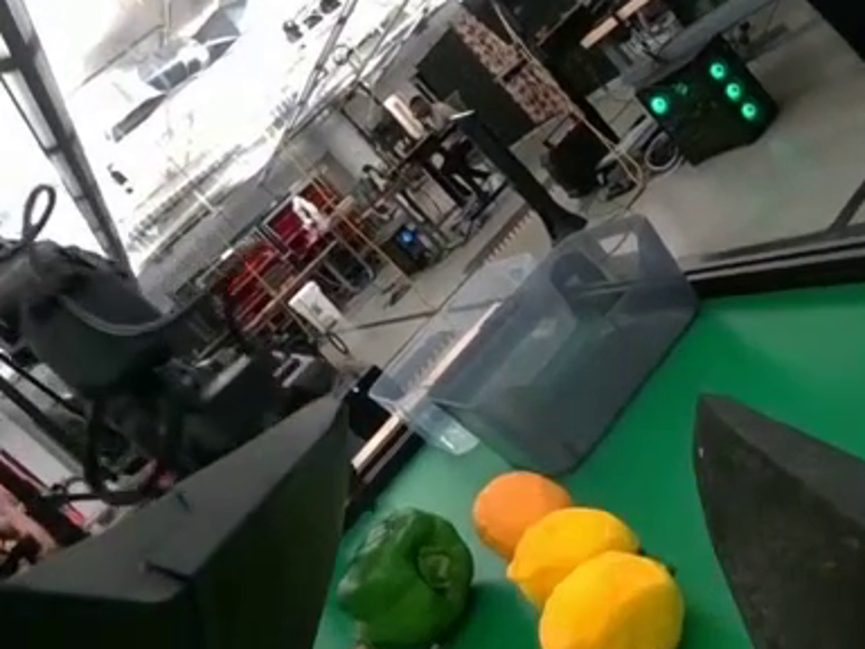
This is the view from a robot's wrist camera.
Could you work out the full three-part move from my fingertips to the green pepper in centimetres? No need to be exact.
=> Your fingertips get to the green pepper if you move the hand 4 centimeters left, 27 centimeters down and 27 centimeters forward.
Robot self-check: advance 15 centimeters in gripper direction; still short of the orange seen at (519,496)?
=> yes
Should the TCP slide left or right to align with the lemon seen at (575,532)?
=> The lemon seen at (575,532) lies to the gripper's right.
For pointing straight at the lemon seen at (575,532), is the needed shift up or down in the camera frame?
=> To point right at the lemon seen at (575,532), the image-frame shift for the gripper is down.
